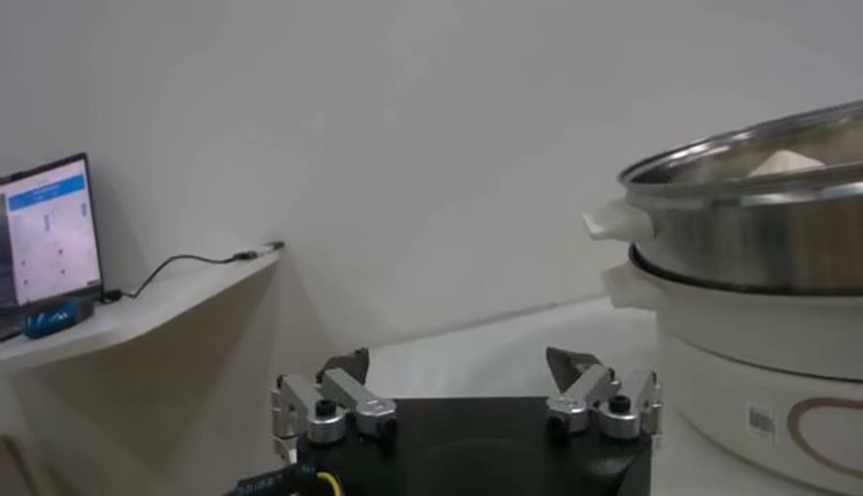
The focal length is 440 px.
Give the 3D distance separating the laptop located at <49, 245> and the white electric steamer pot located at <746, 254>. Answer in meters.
0.97 m.
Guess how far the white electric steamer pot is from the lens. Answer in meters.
0.26 m.
